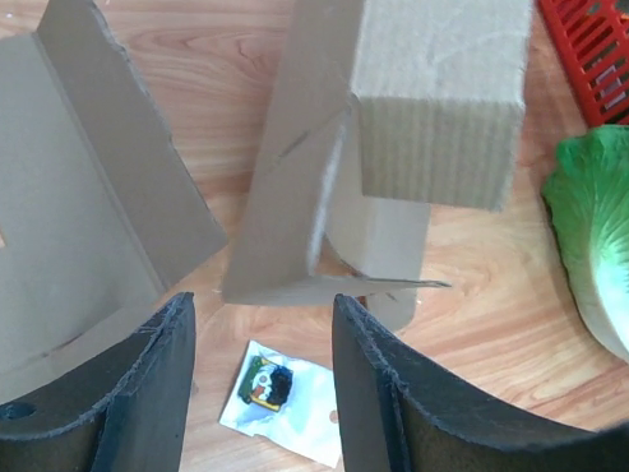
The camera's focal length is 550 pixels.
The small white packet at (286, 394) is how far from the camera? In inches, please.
12.1 inches
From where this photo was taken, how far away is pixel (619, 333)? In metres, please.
0.409 metres
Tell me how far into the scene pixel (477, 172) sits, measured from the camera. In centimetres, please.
16.7 centimetres
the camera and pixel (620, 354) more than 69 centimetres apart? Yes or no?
No
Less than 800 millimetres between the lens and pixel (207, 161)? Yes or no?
Yes
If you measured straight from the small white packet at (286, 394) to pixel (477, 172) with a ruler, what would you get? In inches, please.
7.4 inches
